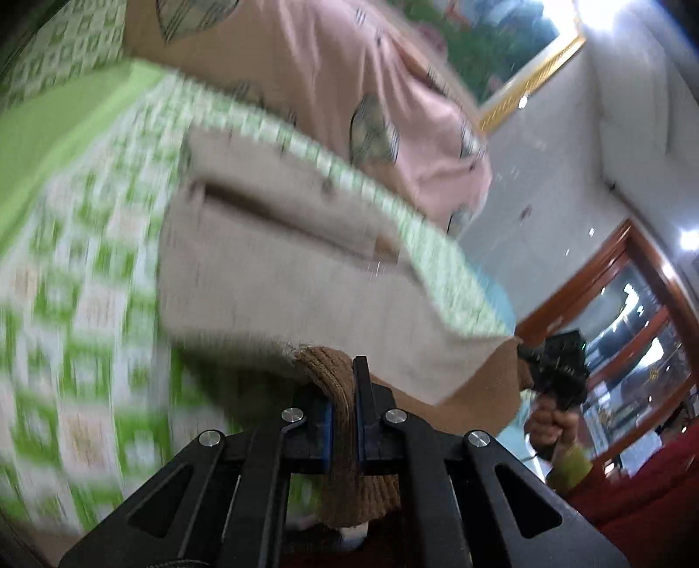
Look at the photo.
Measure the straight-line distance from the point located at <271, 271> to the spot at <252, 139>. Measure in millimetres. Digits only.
336
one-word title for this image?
Laundry
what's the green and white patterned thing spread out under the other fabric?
a patterned sheet or cloth
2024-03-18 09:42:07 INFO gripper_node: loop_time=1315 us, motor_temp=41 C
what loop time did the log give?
1315 us
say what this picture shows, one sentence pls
A wrist-view shot of a black gripper at a beige-brown garment lying on patterned fabric, with another gripper held by a person's hand on the right and a framed picture and wood-framed window behind.
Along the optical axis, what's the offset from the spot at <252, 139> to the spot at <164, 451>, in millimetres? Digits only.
-326
